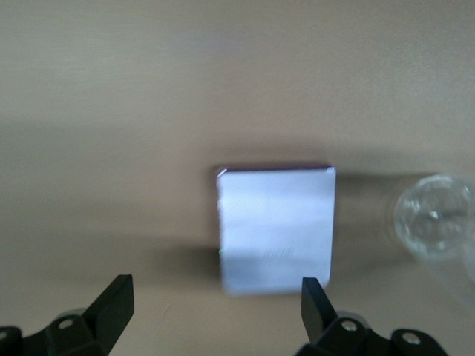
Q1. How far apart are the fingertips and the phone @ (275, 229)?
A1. The phone @ (275, 229) is 5.0 cm away.

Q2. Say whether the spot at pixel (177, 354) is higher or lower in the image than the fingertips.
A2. The spot at pixel (177, 354) is lower in the image.

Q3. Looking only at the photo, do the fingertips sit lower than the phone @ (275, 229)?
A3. Yes.

